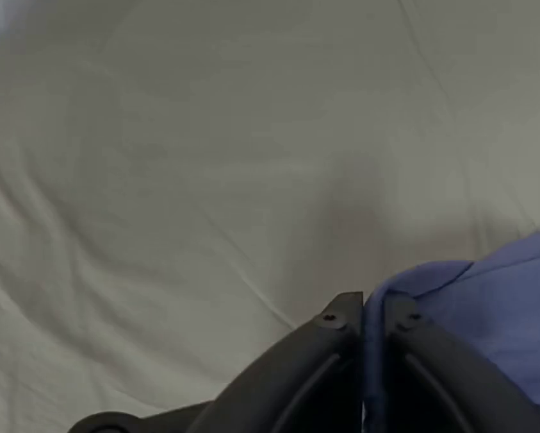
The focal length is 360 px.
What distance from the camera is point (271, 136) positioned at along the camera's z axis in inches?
13.67

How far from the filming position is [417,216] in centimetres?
27.5

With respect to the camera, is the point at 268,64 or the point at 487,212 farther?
the point at 268,64

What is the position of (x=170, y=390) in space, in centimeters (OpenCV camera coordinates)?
(-7.8, 12.8, 25.3)

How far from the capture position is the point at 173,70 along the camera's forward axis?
1.440ft

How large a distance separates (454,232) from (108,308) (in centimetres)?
28.9

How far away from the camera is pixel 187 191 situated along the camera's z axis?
33.5 centimetres

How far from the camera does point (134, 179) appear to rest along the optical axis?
35.6 cm

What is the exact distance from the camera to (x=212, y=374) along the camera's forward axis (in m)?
0.253

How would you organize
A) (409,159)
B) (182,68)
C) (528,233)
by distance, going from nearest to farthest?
(528,233), (409,159), (182,68)

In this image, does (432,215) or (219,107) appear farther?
(219,107)

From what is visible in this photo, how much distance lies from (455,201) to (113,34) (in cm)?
57.0

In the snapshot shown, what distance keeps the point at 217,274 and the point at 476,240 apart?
0.670 feet

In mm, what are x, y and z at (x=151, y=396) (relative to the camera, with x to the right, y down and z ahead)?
(-94, 135, 253)

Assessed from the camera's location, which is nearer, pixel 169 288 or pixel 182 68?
pixel 169 288

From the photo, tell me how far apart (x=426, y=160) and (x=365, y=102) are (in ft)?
0.304

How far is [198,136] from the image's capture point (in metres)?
0.367

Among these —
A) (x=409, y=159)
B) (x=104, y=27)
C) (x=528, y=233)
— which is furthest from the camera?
(x=104, y=27)

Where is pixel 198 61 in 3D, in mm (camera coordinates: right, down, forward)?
(-100, -190, 438)

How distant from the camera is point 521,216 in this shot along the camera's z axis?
0.249 meters

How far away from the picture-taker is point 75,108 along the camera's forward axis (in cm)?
44.2

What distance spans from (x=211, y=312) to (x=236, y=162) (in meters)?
0.138
